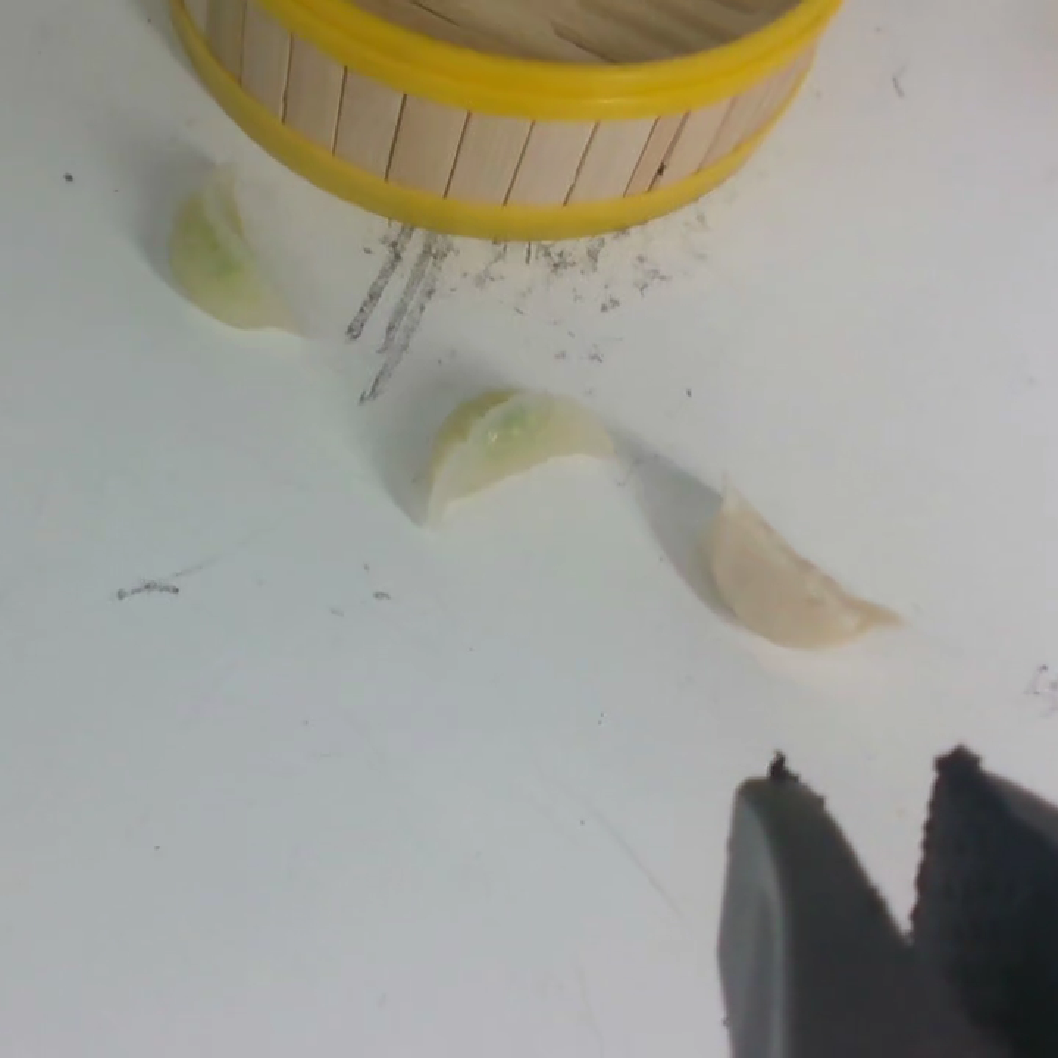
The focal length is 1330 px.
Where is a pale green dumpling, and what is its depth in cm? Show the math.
Pixel: (222, 284)
Edge pixels: (192, 197), (245, 327)
Span in pixels = √((245 − 192)² + (327 − 197)²) = 140 px
Physical span ≈ 4.1 cm
Depth = focal length × physical span / span in pixels = 1330 × 4.1 / 140 = 38.9 cm
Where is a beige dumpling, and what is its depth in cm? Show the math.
Pixel: (791, 604)
Edge pixels: (707, 534), (847, 641)
Span in pixels = √((847 − 707)² + (641 − 534)²) = 176 px
Physical span ≈ 4.9 cm
Depth = focal length × physical span / span in pixels = 1330 × 4.9 / 176 = 37.0 cm
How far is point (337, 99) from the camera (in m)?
0.390
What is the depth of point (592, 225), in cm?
42.0
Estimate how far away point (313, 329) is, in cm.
40.2
